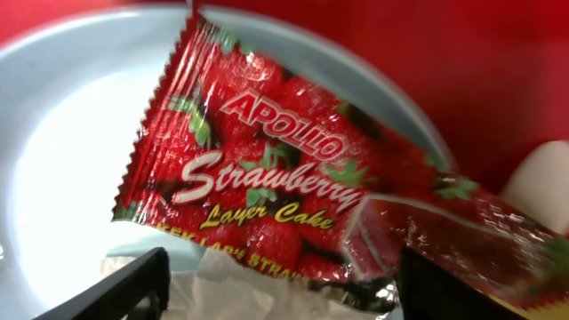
In this picture, how far from the camera is the surface at (513,90) in cm?
Answer:
Roughly 9.6 centimetres
In this picture, how far from the camera is the surface at (553,153) in cm?
Answer:
Roughly 10.2 centimetres
In this picture, how far from the camera is the surface at (64,244) in cm?
Answer:
Roughly 11.3 centimetres
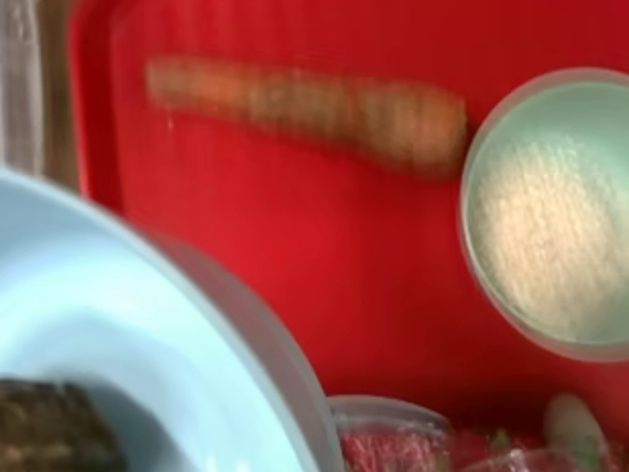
In this picture, how far from the camera is the surface at (292,296) in cm?
Answer:
Roughly 31.2 centimetres
In this picture, how far from the camera is the surface at (538,334) in cm?
Answer:
Roughly 27.1 centimetres
In this picture, how far from the camera is the surface at (153,448) in cm?
Answer:
Roughly 13.5 centimetres
